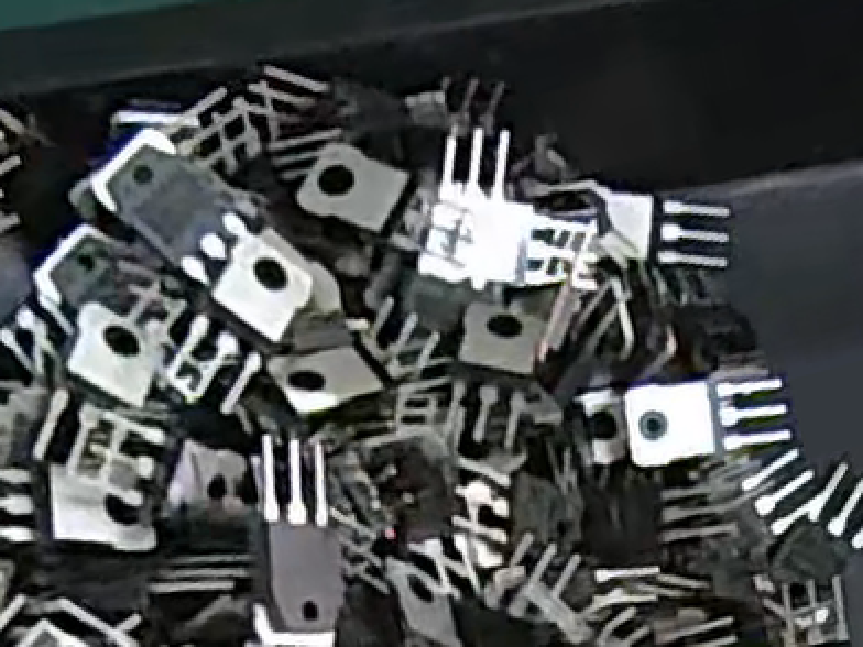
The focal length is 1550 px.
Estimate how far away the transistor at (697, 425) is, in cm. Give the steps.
Opposite edges: (625, 430), (787, 401)
Real size ~ 3.4 cm
Size in pixels = sqrt((787 - 625)**2 + (430 - 401)**2) = 165 px
Distance = focal length * real size / size in pixels = 1550 * 3.4 / 165 = 31.9 cm
